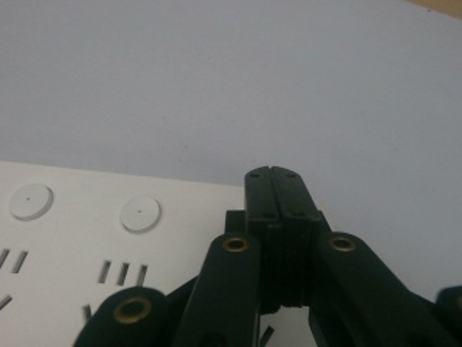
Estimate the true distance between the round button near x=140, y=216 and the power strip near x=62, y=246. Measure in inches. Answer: I'd say 1.1 inches.
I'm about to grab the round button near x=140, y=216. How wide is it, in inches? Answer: I'd say 0.6 inches.
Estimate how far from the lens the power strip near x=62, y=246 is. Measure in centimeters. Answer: Around 10.8 centimeters.
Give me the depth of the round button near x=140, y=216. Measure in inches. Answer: 4.5 inches or so.
